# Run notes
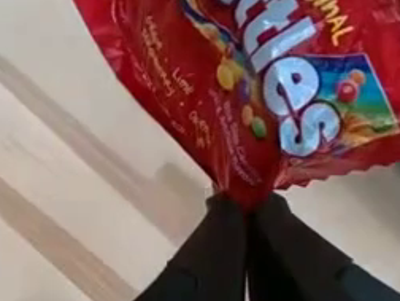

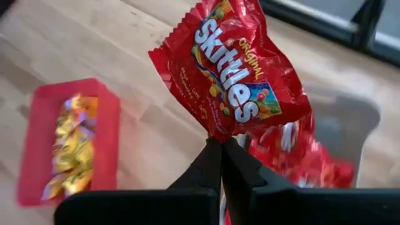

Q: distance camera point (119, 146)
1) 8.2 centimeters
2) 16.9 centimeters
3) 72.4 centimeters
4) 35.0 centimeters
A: 4
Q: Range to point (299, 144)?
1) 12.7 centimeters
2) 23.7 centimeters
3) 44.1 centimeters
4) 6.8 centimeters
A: 2
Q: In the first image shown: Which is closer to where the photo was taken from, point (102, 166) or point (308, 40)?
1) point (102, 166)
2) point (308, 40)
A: 2
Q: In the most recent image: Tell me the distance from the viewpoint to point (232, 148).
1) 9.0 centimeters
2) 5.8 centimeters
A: 1
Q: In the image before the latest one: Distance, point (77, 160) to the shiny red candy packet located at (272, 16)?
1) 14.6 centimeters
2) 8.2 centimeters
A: 1
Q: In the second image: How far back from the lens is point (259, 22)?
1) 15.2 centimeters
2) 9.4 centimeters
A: 2
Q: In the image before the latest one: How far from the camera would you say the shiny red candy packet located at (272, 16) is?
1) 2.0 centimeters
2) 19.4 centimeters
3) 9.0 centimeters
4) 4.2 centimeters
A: 3
